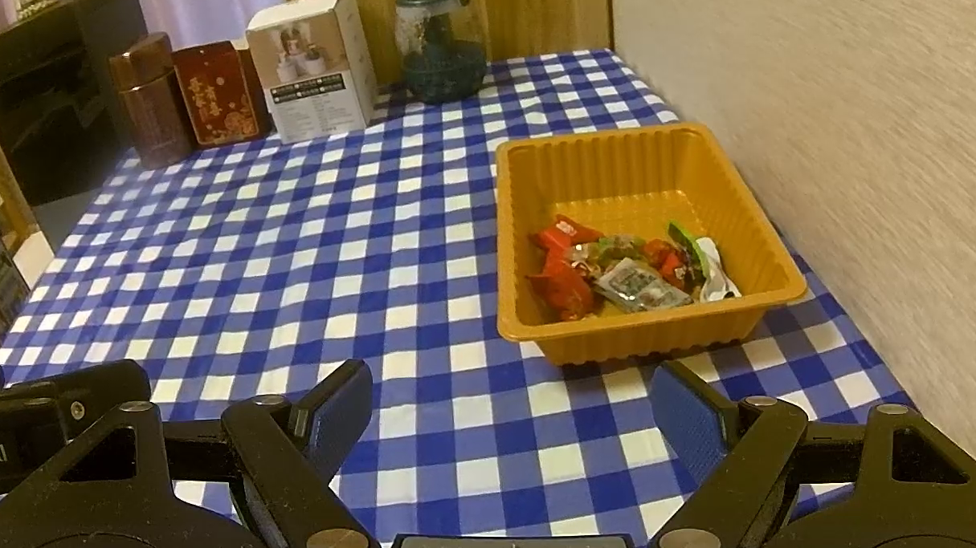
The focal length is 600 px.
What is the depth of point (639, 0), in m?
0.790
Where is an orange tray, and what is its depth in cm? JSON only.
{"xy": [631, 150], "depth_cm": 58.4}
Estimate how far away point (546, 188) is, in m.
0.598
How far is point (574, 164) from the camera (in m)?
0.590
